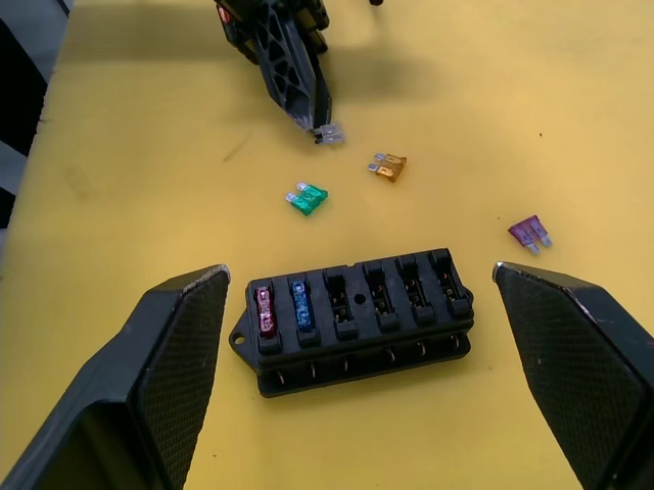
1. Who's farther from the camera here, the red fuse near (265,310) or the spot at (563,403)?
the red fuse near (265,310)
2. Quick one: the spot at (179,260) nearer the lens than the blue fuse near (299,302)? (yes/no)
no
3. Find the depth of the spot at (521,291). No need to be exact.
around 0.09 m
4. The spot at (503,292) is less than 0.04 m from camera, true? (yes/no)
no
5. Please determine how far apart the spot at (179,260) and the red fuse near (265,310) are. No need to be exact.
around 0.07 m
